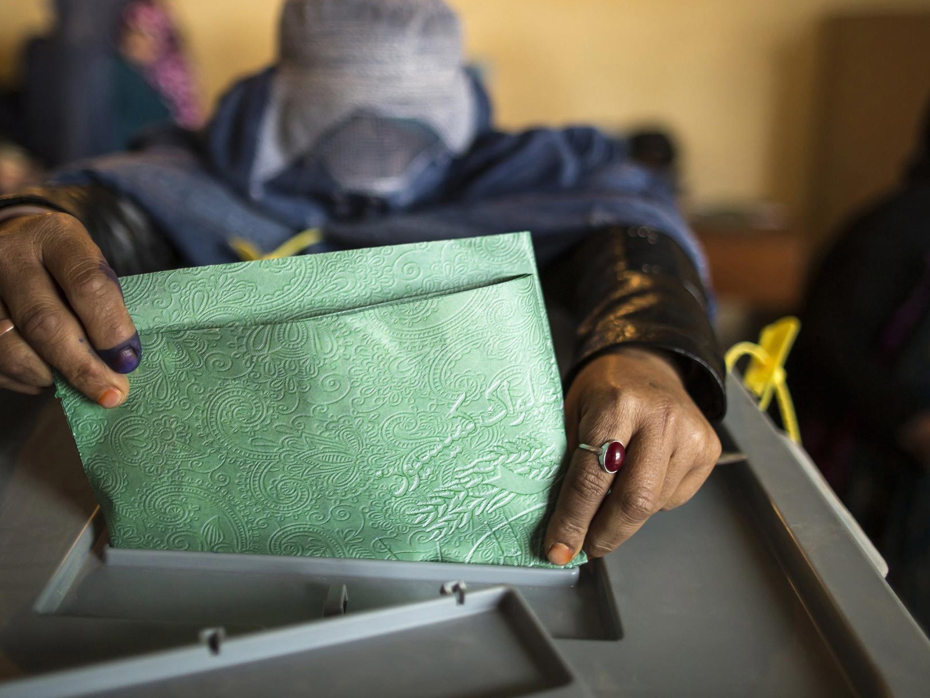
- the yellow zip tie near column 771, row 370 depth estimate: 76.0 centimetres.
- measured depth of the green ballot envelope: 58.1 centimetres.
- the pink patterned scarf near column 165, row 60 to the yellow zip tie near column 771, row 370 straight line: 178.1 centimetres.
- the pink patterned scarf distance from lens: 231.9 centimetres.
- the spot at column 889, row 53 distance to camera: 226.2 centimetres.
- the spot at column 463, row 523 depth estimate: 59.4 centimetres.
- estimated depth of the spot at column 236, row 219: 102.8 centimetres.
